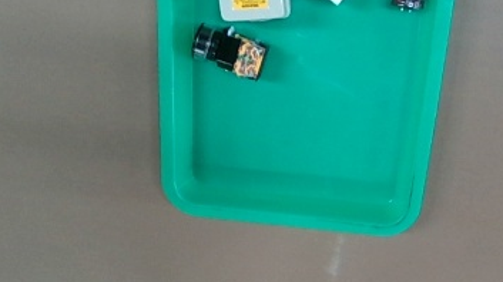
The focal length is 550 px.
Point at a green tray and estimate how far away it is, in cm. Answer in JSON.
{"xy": [319, 144], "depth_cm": 56.7}
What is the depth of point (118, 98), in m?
0.564
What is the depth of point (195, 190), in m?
0.583
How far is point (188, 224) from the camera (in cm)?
61.4
